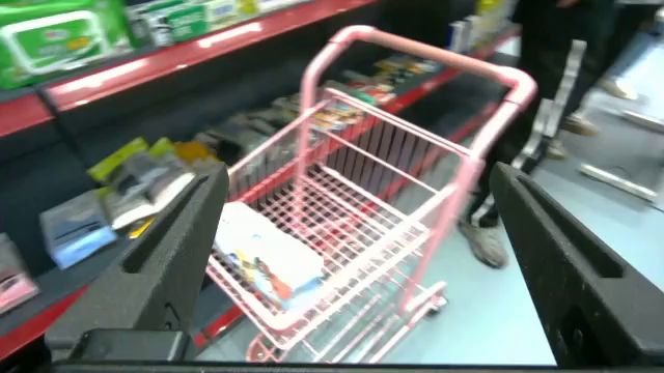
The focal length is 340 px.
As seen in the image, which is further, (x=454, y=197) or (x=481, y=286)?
(x=481, y=286)

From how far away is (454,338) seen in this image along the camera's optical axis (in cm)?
117.4

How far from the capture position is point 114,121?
87.9cm

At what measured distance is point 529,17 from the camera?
1031 millimetres

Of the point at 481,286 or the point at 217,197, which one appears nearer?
the point at 217,197

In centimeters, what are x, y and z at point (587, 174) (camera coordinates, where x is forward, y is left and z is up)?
(177.8, -137.8, 6.6)

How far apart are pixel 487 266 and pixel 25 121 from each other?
144.3 centimetres

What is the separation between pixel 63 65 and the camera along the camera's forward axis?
52.6cm

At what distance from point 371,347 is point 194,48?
3.364 ft

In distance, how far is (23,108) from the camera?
0.507 meters

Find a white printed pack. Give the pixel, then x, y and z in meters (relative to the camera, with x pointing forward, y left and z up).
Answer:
(268, 254), at (0.557, 0.100, -0.111)

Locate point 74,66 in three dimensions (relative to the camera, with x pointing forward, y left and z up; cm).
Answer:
(53.5, 40.4, 19.2)

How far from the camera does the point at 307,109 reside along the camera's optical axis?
76.5cm

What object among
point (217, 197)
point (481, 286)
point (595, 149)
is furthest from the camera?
point (595, 149)

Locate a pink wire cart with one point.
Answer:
(416, 155)

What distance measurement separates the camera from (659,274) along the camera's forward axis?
1413 mm

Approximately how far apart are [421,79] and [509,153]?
43.2cm

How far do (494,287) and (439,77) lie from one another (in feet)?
2.802

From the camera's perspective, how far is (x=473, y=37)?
139.7 centimetres
